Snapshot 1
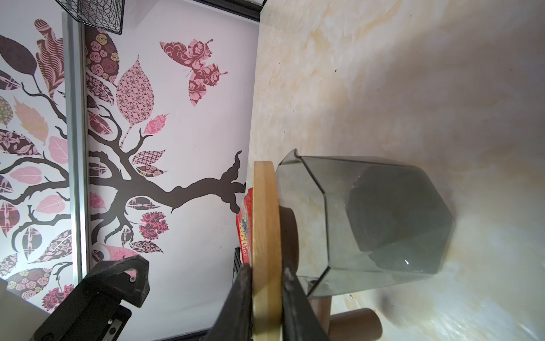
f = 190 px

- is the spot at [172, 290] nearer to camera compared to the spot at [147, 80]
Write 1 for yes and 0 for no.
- 0
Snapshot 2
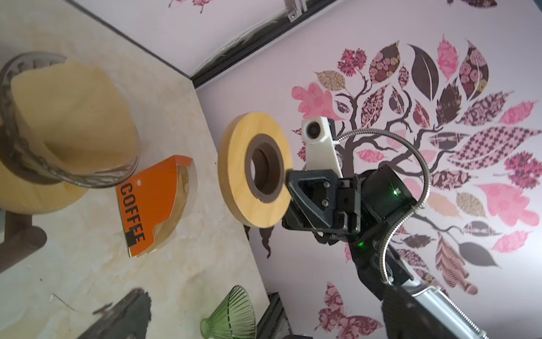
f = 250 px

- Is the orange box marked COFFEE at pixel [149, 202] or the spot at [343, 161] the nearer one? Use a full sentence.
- Of the spot at [343, 161] and the orange box marked COFFEE at pixel [149, 202], the one nearer the lens is the orange box marked COFFEE at pixel [149, 202].
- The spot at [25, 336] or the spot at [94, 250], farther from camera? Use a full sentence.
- Between the spot at [25, 336] and the spot at [94, 250], the object deeper in the scene is the spot at [94, 250].
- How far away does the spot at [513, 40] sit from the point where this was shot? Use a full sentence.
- The spot at [513, 40] lies at roughly 65.6 cm from the camera.
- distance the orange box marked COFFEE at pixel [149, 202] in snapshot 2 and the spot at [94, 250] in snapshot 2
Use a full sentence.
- The vector from the orange box marked COFFEE at pixel [149, 202] in snapshot 2 to the spot at [94, 250] in snapshot 2 has a length of 8.8 cm.
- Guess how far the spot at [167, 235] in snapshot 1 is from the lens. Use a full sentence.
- The spot at [167, 235] in snapshot 1 is at a depth of 60.8 cm.
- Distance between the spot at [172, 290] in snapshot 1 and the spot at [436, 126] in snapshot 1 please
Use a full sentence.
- The distance of the spot at [172, 290] in snapshot 1 from the spot at [436, 126] in snapshot 1 is about 78.5 cm.
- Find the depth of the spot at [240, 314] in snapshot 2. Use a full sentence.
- The spot at [240, 314] in snapshot 2 lies at roughly 47.6 cm from the camera.
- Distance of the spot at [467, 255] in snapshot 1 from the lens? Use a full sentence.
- The photo places the spot at [467, 255] in snapshot 1 at a depth of 11.6 cm.
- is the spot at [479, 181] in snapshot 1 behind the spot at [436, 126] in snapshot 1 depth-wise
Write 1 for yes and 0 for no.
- 0
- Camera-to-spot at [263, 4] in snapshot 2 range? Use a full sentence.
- The estimated depth of the spot at [263, 4] in snapshot 2 from the camera is 76.2 cm.
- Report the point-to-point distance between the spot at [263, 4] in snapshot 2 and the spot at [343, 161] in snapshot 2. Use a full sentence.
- A straight line from the spot at [263, 4] in snapshot 2 to the spot at [343, 161] in snapshot 2 would be 51.2 cm long.
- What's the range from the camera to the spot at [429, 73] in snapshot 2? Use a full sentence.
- The estimated depth of the spot at [429, 73] in snapshot 2 from the camera is 71.0 cm.
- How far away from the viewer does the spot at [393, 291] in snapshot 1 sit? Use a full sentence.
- The camera sees the spot at [393, 291] in snapshot 1 at a depth of 15.7 cm.
